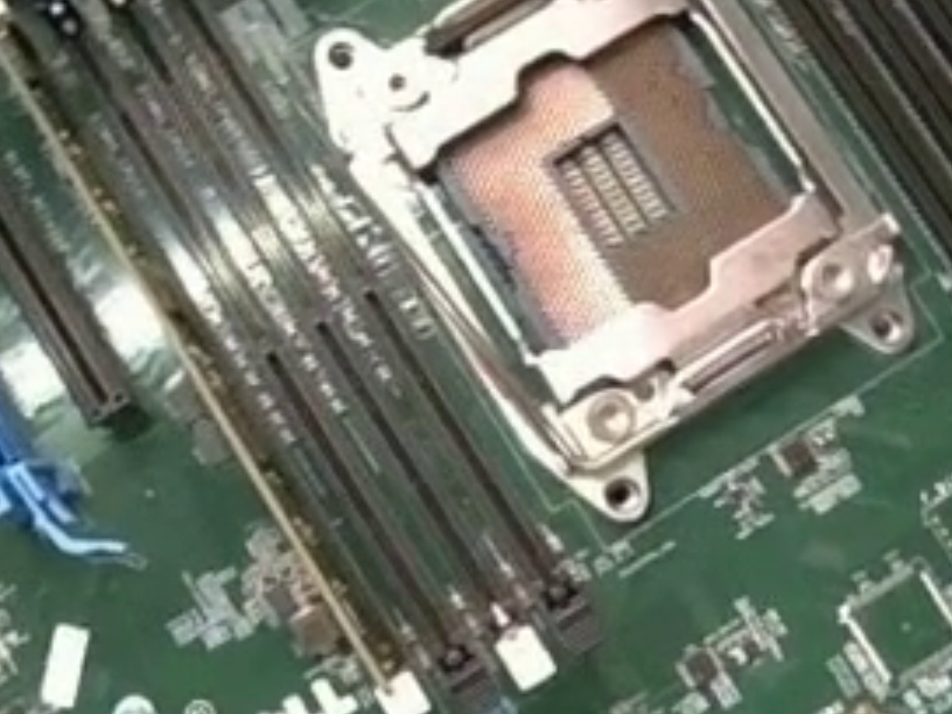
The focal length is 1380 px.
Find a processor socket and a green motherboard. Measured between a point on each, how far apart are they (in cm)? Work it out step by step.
Processor socket: at (621, 201), depth ≈ 24.7 cm
Green motherboard: at (869, 663), depth ≈ 24.0 cm
Gap across the image ≈ 9.2 cm
Depth gap = 24.7 - 24.0 = 0.7 cm
Total distance = √(gap across the image² + depth gap²) = √(9.2² + 0.7²) = 9.2 cm
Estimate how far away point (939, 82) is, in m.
0.247
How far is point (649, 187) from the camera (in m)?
0.247
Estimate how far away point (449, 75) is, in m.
0.248
